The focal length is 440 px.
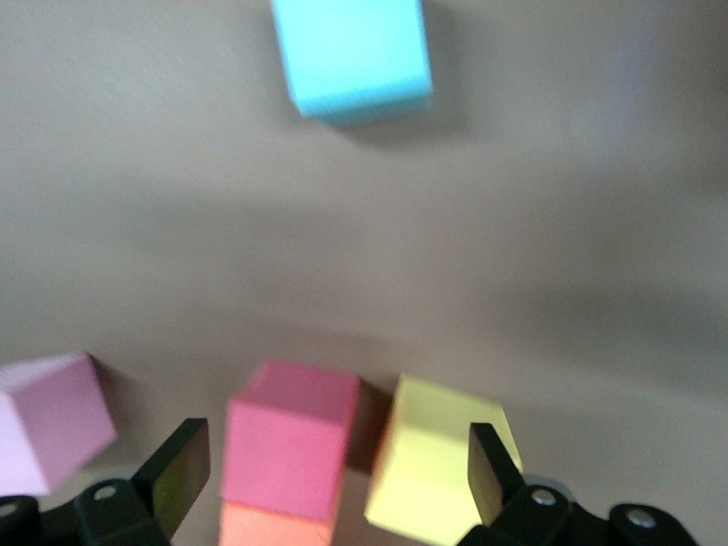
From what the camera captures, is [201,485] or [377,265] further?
[377,265]

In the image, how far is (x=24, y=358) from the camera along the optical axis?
300 millimetres

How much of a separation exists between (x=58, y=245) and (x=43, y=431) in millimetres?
114

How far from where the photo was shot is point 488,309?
259 mm

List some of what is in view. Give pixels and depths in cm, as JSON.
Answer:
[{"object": "red cube", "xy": [289, 438], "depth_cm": 22.3}, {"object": "yellow cube", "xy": [438, 461], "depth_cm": 21.4}]

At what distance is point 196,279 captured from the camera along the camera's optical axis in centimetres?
27.4

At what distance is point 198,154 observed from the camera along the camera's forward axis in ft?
0.848

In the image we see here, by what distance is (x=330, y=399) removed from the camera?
0.797ft

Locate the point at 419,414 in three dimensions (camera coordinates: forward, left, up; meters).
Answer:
(0.234, -0.027, -0.073)

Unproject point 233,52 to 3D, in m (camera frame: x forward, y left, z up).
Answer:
(0.245, 0.075, 0.126)

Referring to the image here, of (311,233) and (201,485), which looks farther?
(311,233)

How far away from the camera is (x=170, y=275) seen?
276 millimetres

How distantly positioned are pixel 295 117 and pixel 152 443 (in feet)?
0.779

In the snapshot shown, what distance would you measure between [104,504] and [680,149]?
287mm

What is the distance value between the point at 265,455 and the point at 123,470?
153 mm

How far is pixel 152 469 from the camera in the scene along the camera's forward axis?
0.117m

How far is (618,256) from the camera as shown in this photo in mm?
245

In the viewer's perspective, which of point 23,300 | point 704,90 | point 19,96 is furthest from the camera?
point 23,300
